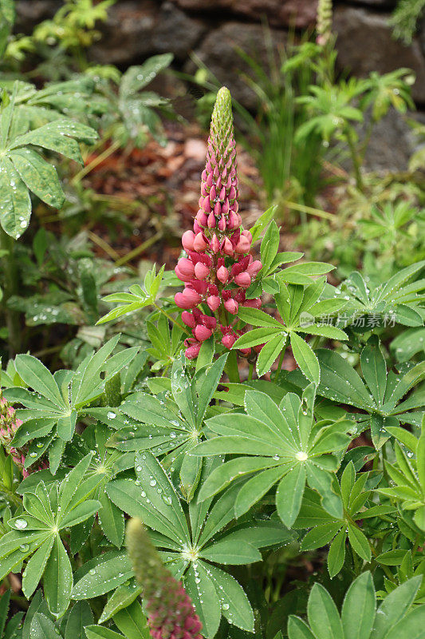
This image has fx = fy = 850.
- Which of these two is further from the camera: the green plant stalk at (355, 159), the palmate green leaf at (194, 538)?
- the green plant stalk
- Quick check: the palmate green leaf at (194, 538) wider than 30 centimeters? Answer yes or no.
- no
